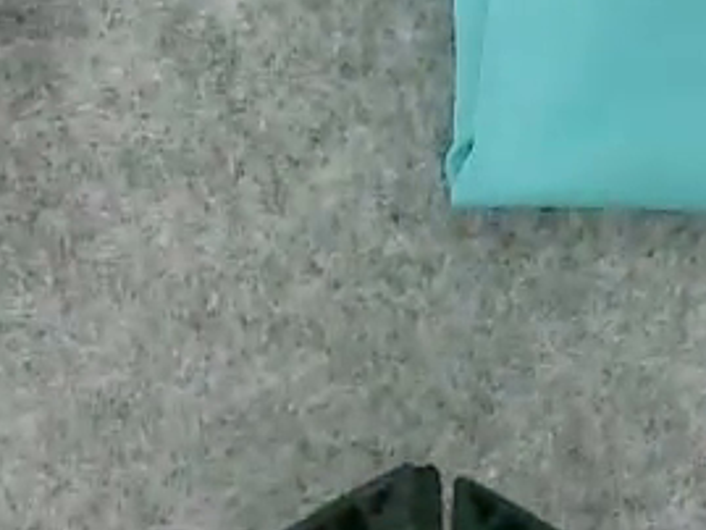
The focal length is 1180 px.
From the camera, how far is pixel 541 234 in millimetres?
249

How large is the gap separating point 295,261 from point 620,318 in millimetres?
70

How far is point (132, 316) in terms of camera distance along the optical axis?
0.25 metres

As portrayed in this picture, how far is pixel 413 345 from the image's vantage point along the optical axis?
0.25m

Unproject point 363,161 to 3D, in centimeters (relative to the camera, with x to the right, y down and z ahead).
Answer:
(0.2, -2.2, 24.9)

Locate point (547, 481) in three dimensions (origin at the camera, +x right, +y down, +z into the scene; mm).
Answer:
(42, 47, 252)

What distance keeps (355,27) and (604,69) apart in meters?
0.05

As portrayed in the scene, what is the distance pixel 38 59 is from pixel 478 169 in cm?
9.1

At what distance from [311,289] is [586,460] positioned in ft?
0.23

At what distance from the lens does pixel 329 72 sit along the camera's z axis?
248 mm

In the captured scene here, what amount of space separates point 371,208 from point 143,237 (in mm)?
47

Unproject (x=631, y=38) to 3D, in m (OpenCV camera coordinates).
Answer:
(0.053, -0.044, 0.225)

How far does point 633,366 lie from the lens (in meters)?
0.25

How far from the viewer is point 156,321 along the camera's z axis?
252mm

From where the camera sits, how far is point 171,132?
25.0 centimetres

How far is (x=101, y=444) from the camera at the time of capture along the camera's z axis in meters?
0.25

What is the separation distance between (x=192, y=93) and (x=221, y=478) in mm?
80

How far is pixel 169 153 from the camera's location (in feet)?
0.82
